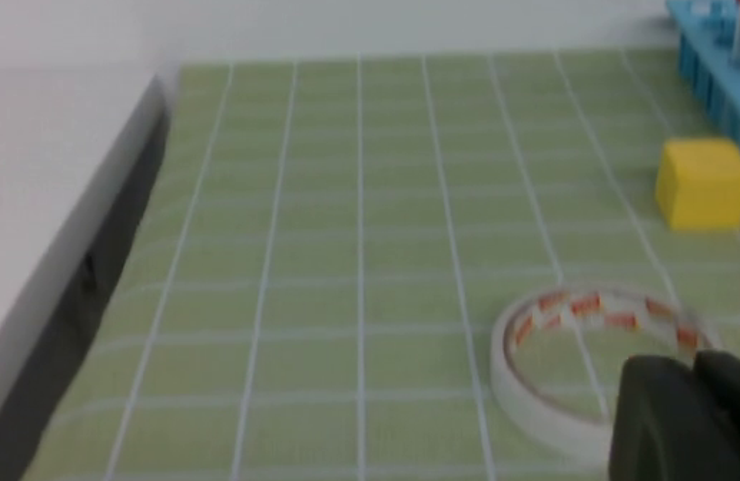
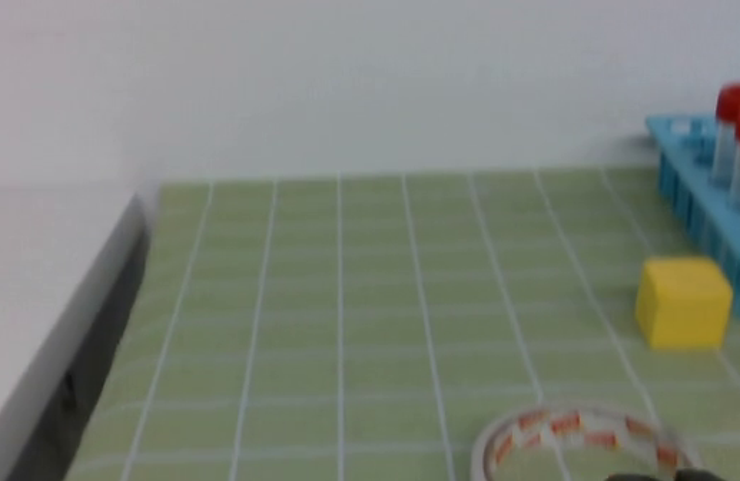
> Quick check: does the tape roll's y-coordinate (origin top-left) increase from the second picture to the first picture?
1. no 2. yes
1.
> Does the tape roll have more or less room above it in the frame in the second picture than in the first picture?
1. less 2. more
2.
